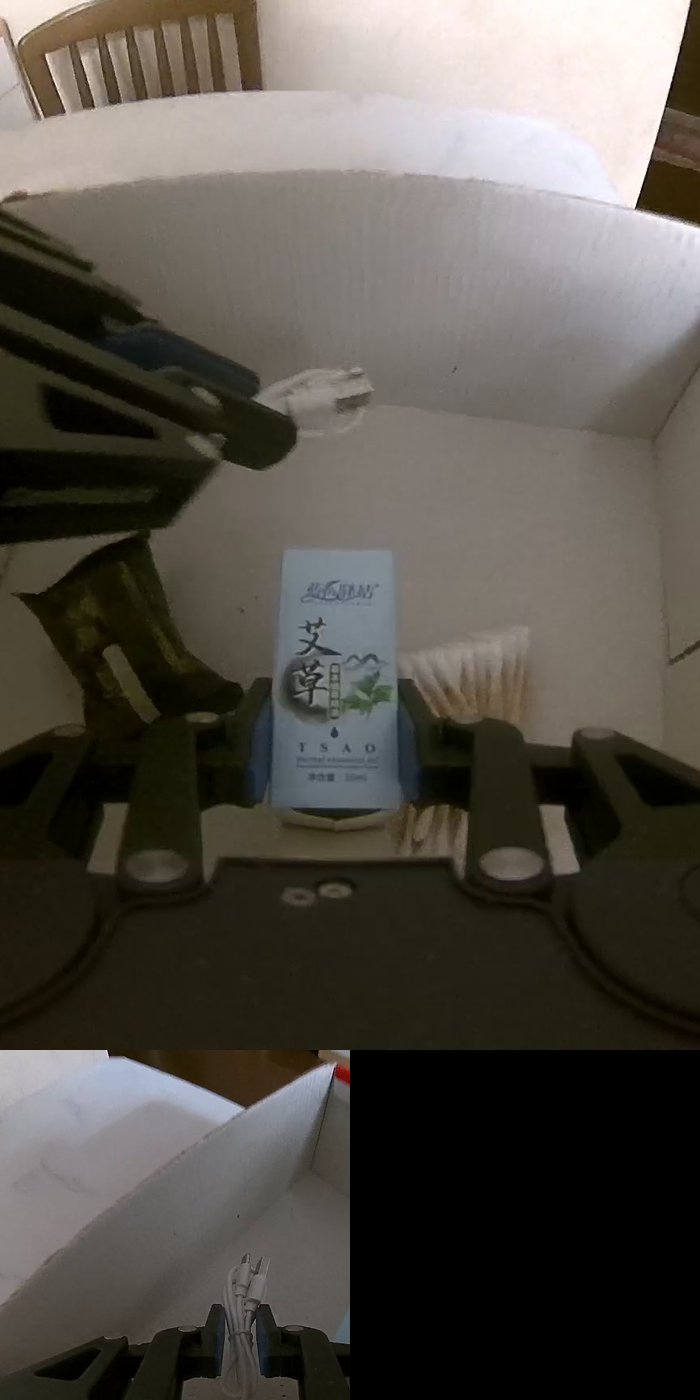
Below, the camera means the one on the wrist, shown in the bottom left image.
Input: Is the white cardboard box at pixel (224, 1184) nearer than 30 cm to the camera or not?
Output: yes
Input: From this vantage point, how far off is the white table at pixel (33, 1167) in cm?
Output: The camera is 31.7 cm from the white table at pixel (33, 1167).
Input: Which lies at the greater depth: the spot at (208, 1213) or the spot at (180, 1169)?
Output: My answer is the spot at (208, 1213).
Input: How far do you reckon the white table at pixel (33, 1167) is from the spot at (198, 1204) in cm?
Output: That's roughly 21.7 cm.
